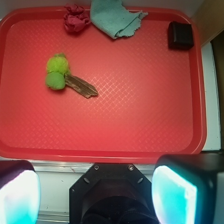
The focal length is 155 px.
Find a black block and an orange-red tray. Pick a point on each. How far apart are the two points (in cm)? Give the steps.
Black block: at (179, 35), depth ≈ 27.9 cm
Orange-red tray: at (135, 126), depth ≈ 28.4 cm
Difference in the image plane ≈ 19.3 cm
Depth difference = 28.4 − 27.9 = 0.5 cm
Distance = √(difference in the image plane² + depth difference²) = √(19.3² + 0.5²) = 19.3 cm
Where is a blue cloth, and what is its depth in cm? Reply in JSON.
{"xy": [116, 18], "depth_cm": 30.0}
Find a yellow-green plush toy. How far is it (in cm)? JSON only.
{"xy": [56, 71], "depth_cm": 27.1}
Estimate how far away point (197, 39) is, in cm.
28.1
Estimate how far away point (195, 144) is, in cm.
26.9
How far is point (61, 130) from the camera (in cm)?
28.7
